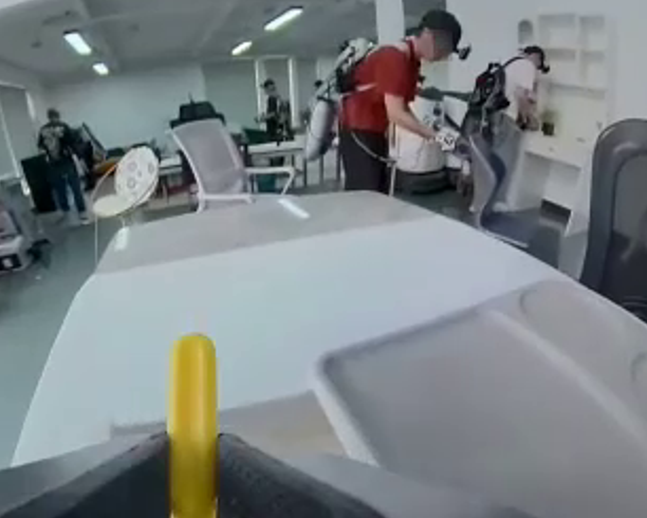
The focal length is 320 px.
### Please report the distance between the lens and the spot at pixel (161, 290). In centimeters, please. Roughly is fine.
39

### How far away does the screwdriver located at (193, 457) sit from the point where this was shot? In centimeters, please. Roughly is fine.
10

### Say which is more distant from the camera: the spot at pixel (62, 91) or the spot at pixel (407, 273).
spot at pixel (62, 91)

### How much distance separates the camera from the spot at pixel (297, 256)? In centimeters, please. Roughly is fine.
50

